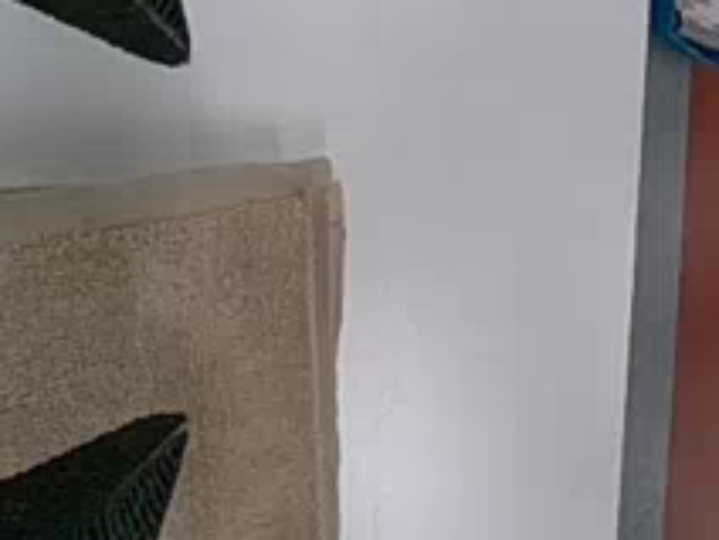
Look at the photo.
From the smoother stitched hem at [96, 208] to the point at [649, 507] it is 2.420m.
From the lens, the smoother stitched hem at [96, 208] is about 0.238m away.
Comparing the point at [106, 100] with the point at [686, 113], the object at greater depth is the point at [686, 113].
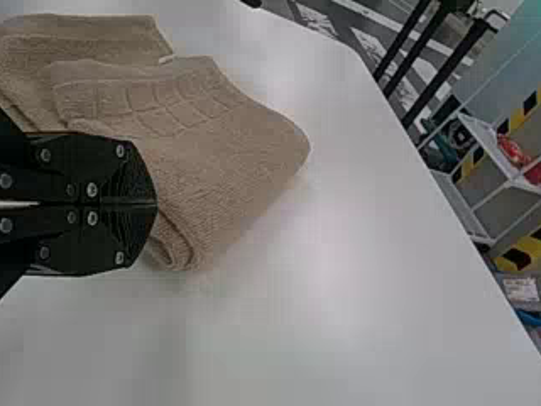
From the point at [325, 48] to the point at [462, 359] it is 0.581m.
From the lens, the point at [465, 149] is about 2.326m away.
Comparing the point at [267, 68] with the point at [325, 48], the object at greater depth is the point at [325, 48].
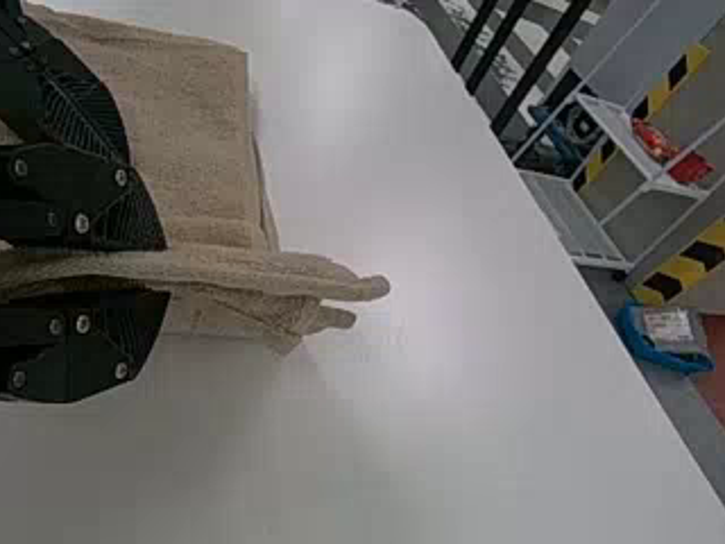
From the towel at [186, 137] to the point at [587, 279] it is 2.001m.
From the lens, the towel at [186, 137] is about 0.347m away.
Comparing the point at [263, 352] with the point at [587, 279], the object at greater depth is the point at [587, 279].
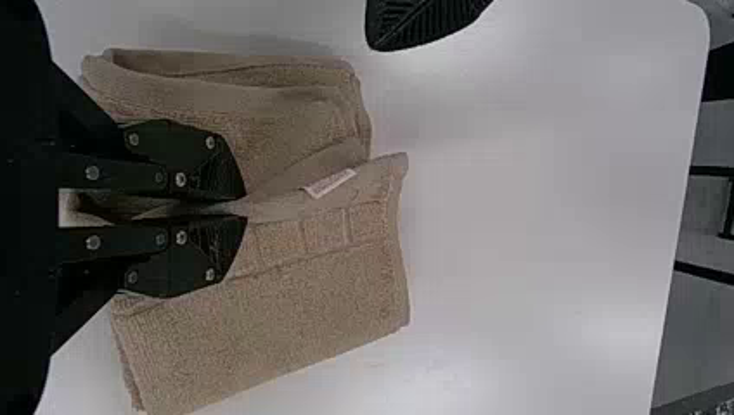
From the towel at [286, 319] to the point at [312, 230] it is 0.062m.
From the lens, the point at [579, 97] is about 0.380m away.
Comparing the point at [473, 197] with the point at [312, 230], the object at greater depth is the point at [473, 197].
